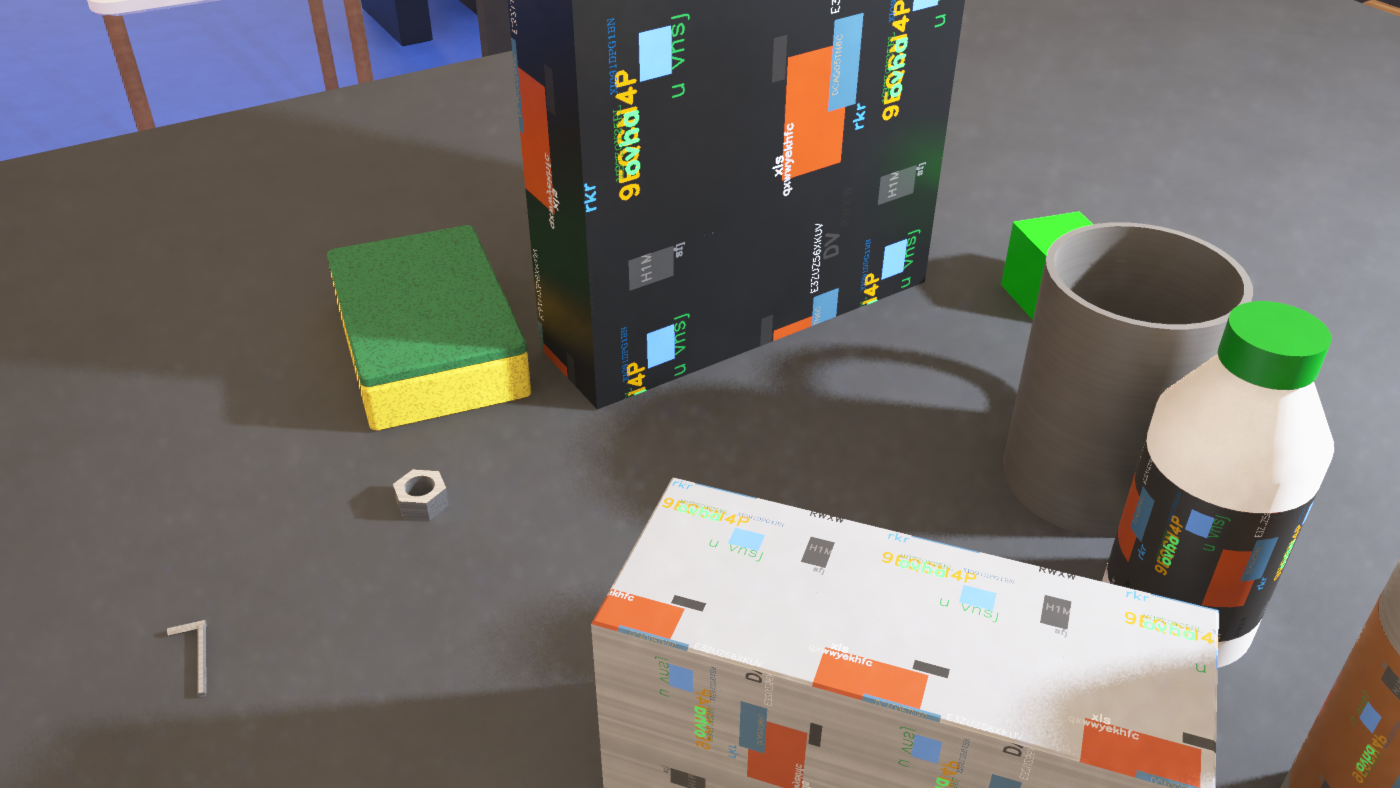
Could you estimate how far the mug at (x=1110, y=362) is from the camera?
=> About 17.2 inches
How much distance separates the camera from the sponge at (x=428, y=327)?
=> About 21.4 inches
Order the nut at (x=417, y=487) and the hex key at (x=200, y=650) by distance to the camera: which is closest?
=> The hex key
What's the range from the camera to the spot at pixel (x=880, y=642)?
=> About 12.5 inches
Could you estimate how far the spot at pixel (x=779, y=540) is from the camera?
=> About 13.7 inches
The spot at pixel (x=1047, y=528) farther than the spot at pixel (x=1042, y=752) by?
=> About 7.7 inches
